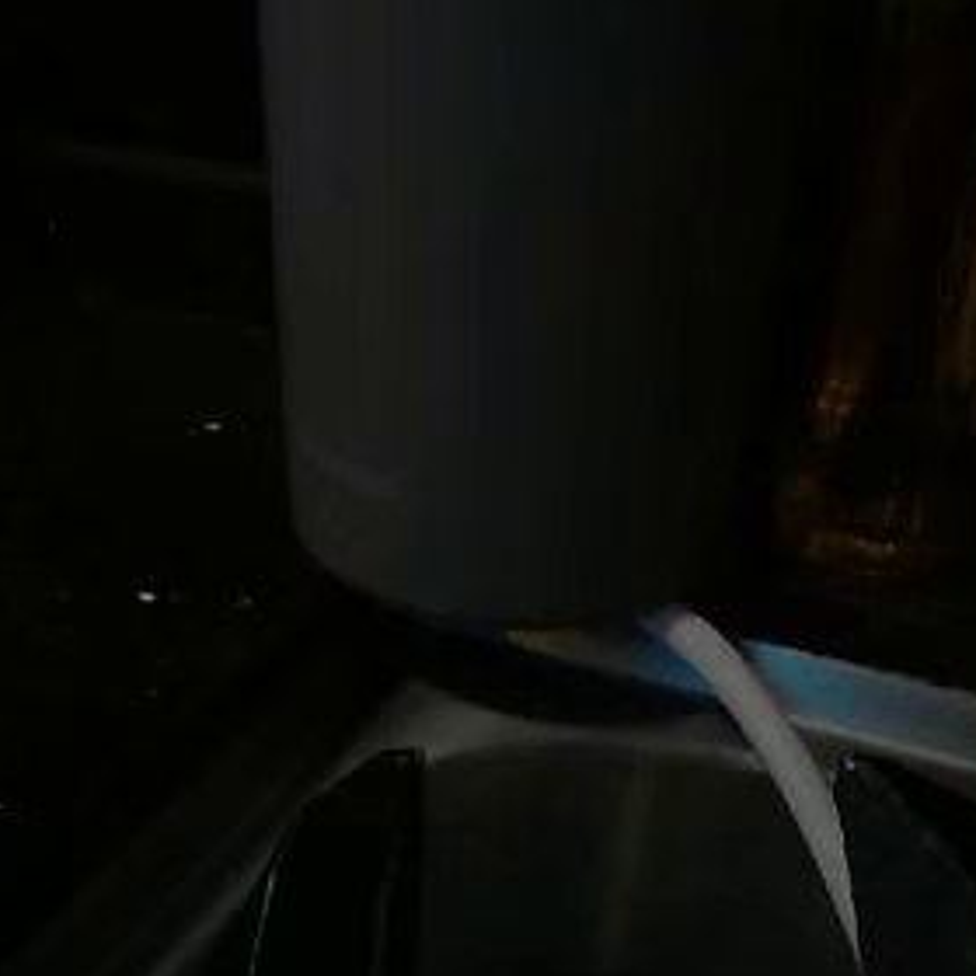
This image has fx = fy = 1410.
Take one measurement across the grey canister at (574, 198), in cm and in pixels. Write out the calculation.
Physical span ≈ 11.4 cm
Edges: (270, 198), (793, 198)
Span in pixels = 793 - 270 = 523 px
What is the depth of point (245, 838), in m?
0.303
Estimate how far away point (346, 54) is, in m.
0.277
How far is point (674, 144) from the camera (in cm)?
27.7
